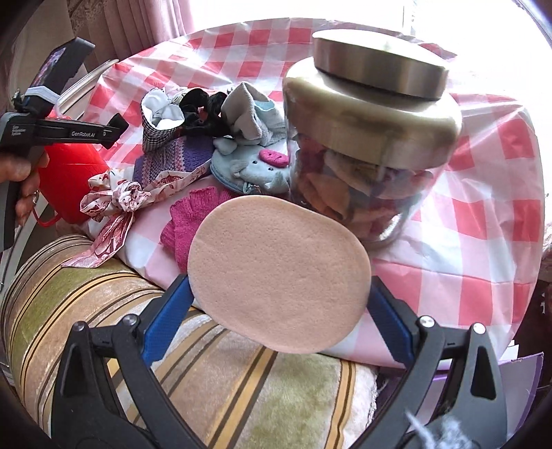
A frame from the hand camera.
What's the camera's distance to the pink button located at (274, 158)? roughly 9.0 inches
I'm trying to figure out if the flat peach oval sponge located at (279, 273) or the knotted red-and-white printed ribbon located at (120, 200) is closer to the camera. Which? the flat peach oval sponge
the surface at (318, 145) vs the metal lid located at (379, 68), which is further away the surface at (318, 145)
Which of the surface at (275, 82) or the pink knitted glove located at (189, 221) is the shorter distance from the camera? the pink knitted glove located at (189, 221)
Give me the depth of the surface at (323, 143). roughly 4.5 inches
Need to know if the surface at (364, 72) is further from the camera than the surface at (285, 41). no
